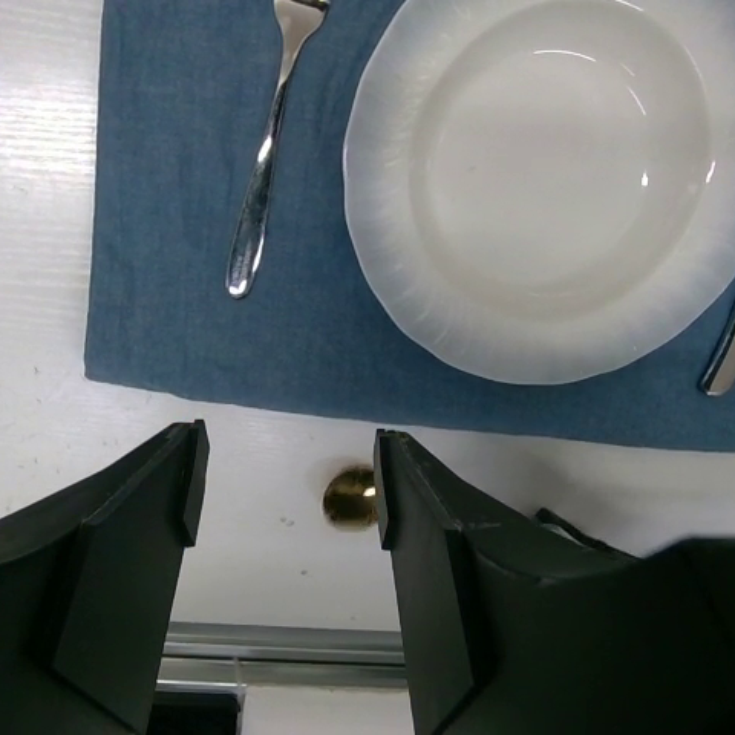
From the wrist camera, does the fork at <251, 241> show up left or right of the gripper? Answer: Left
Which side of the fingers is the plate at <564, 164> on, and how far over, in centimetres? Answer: Right by 13.4 centimetres
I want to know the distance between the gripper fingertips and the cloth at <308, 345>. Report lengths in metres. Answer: 0.186 metres
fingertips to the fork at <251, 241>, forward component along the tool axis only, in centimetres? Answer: 17.0 centimetres
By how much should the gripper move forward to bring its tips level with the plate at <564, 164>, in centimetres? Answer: 19.6 centimetres
